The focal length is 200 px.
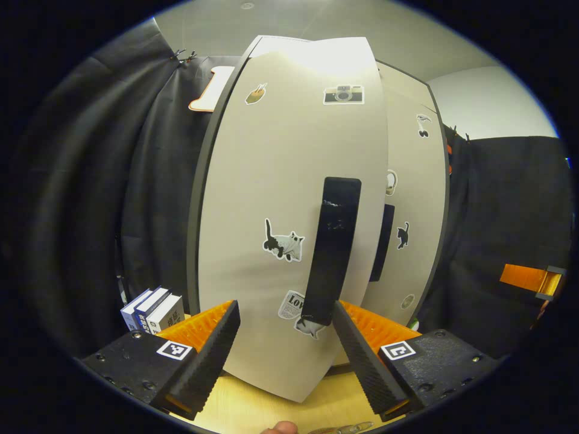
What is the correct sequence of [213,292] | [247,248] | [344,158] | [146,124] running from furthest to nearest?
[146,124]
[213,292]
[247,248]
[344,158]

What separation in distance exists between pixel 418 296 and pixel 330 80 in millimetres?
481

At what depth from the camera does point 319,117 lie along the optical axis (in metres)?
0.18

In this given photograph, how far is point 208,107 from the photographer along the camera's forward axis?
1.799 ft

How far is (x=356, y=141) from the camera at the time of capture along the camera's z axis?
161 millimetres

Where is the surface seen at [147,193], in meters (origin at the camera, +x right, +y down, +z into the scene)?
(-0.505, -0.097, 0.548)

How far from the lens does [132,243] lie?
522 millimetres

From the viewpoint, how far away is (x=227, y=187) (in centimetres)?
25.0

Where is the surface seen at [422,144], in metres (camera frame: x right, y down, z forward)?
(0.279, -0.175, 0.308)

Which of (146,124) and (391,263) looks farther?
(146,124)

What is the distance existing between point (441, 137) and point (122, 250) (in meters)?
1.05

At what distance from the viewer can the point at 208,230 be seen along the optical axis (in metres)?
0.27

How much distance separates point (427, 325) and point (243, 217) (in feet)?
4.35

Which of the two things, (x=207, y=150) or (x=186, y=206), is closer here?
(x=207, y=150)

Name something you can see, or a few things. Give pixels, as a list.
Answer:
- wooden table [264, 406]

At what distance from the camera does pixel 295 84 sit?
7.85 inches

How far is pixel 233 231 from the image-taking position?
0.787 feet

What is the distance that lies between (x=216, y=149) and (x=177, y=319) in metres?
0.53
